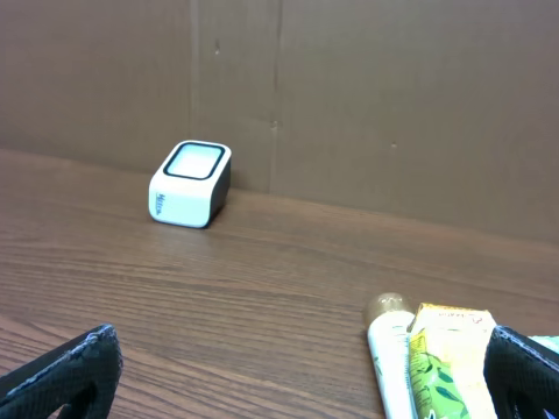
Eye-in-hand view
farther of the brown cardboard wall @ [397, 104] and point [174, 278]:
the brown cardboard wall @ [397, 104]
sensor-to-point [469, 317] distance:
26.9cm
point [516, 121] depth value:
51.0cm
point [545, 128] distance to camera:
50.4cm
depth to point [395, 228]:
57.0cm
